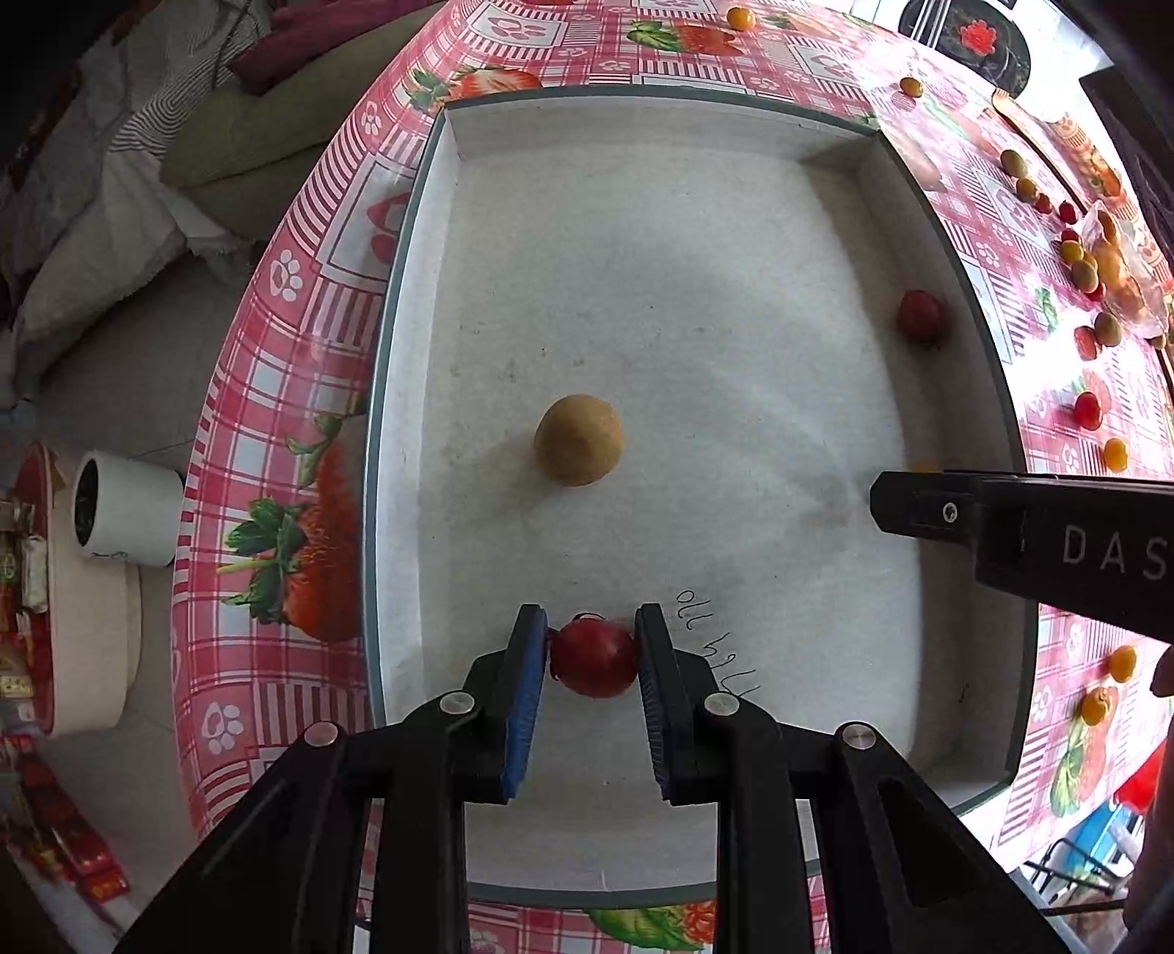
### distance camera the tan fruit at (x=580, y=435)
Measure in inches.
Approximately 4.6 inches.

### I'd like to know the width of the tan fruit at (x=580, y=435). Measure in inches.
About 0.9 inches, judging by the image.

### Okay, the dark red tomato at (x=593, y=654) versus the white tray at (x=706, y=263): which one's closer to the camera?
The dark red tomato is closer.

